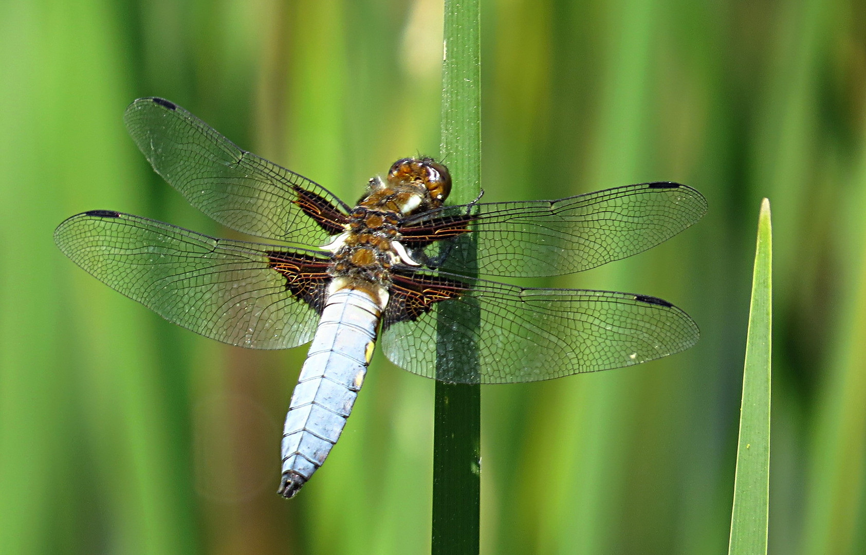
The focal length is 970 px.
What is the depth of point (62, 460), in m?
0.10
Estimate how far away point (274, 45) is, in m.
0.11
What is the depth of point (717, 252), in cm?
11.1
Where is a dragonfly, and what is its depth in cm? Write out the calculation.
Location: (381, 274)
Endpoints: (59, 238), (693, 321)
Size in the image = √((693 − 59)² + (321 − 238)²) = 639 px
Physical size ≈ 7.0 cm
Depth = focal length × physical size ÷ size in the image = 970 × 7.0 ÷ 639 = 10.6 cm
